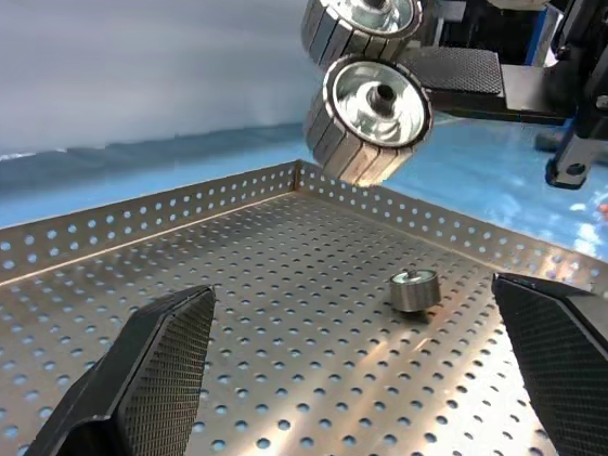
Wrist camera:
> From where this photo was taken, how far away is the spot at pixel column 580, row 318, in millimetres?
about 72 mm
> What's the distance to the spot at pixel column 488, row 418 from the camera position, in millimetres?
about 224 mm
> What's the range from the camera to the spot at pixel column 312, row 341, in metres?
about 0.272 m
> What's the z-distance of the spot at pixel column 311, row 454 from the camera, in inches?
about 7.7 in
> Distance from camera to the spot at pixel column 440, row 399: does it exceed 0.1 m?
yes
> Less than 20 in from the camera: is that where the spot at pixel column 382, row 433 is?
yes
